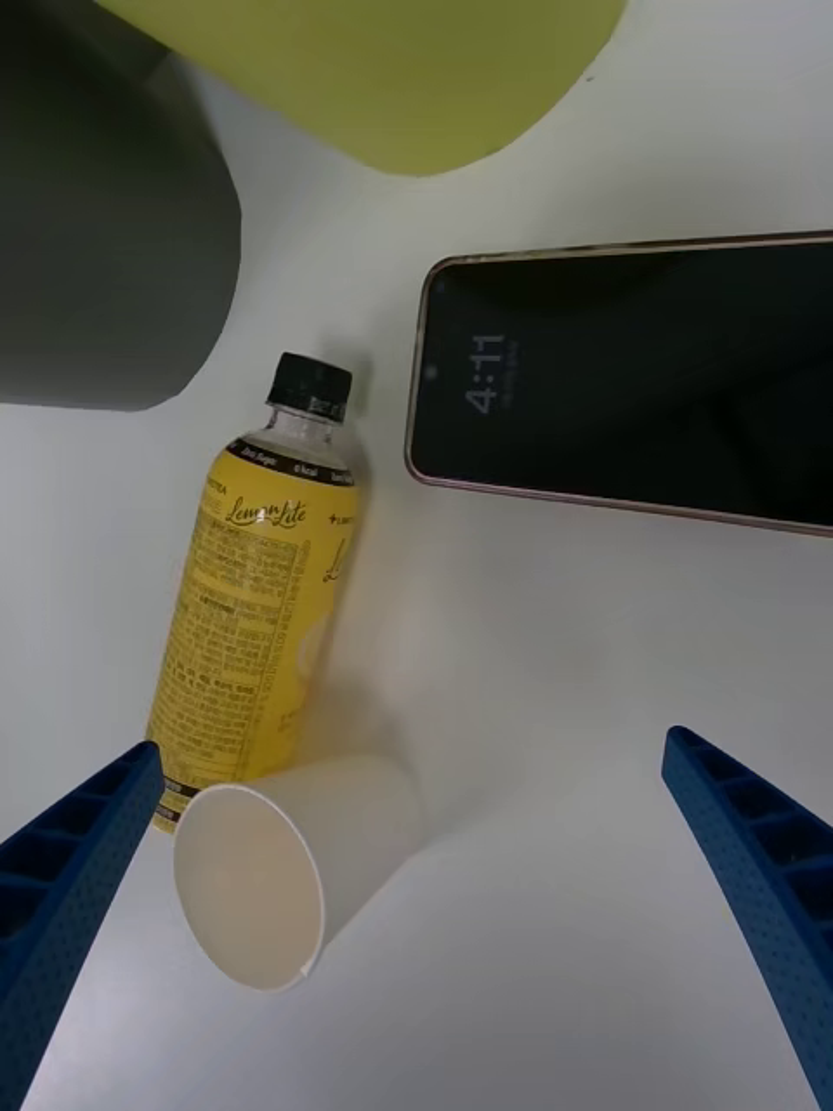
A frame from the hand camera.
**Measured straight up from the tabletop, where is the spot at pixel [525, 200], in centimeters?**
0.0 cm

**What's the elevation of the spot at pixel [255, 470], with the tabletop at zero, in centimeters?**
6.0 cm

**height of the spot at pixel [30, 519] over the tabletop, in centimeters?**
0.0 cm

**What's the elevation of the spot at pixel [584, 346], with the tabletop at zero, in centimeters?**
3.9 cm

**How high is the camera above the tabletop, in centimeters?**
25.1 cm

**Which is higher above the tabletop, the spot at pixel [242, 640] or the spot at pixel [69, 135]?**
the spot at pixel [69, 135]

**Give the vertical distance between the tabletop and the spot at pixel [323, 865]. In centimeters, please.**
8.0 cm

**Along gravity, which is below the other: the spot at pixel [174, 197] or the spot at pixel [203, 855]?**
the spot at pixel [174, 197]

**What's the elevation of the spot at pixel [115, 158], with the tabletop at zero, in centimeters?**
7.5 cm

